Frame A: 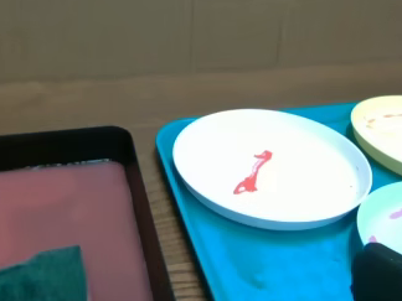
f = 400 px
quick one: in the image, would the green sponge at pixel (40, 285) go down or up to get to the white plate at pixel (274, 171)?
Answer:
up
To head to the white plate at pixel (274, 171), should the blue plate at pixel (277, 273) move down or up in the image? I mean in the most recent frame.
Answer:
up
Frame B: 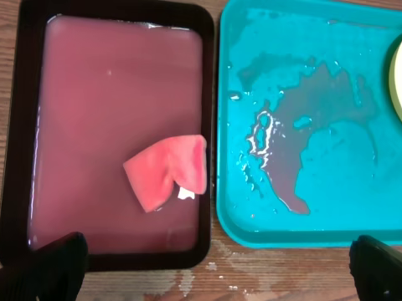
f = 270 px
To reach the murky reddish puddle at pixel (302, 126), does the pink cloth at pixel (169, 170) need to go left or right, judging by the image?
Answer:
right
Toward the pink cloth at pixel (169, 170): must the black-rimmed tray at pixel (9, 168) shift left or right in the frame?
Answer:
right
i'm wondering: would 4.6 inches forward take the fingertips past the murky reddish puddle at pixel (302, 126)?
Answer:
no
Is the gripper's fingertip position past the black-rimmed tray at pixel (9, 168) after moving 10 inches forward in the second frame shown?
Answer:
yes
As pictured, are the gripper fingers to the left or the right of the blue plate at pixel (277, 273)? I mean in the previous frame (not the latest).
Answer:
left
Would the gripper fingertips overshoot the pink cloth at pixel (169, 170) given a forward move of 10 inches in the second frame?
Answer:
yes
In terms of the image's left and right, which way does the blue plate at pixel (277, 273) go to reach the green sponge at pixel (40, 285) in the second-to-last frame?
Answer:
left
